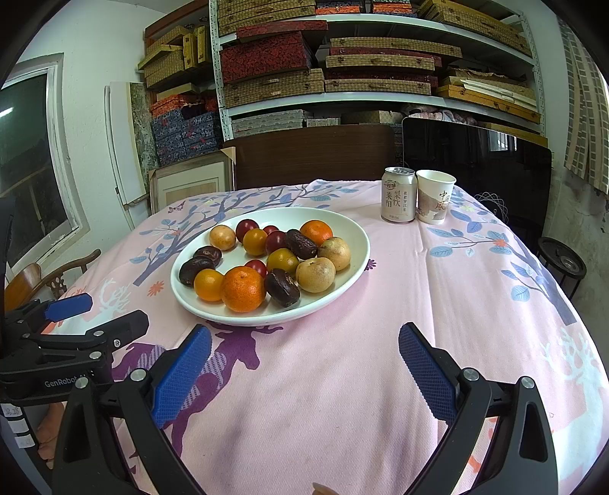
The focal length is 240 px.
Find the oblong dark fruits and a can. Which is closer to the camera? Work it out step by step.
Oblong dark fruits: at (282, 286), depth ≈ 21.7 cm
Can: at (398, 194), depth ≈ 35.9 cm
Compare the depths: 21.7 < 35.9
Closer to the camera: oblong dark fruits
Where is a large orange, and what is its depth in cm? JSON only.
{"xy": [244, 288], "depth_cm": 21.4}
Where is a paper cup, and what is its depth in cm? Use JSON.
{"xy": [434, 196], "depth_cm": 33.6}
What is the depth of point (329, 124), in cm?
104.8
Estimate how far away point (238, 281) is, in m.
0.21
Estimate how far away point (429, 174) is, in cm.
36.4
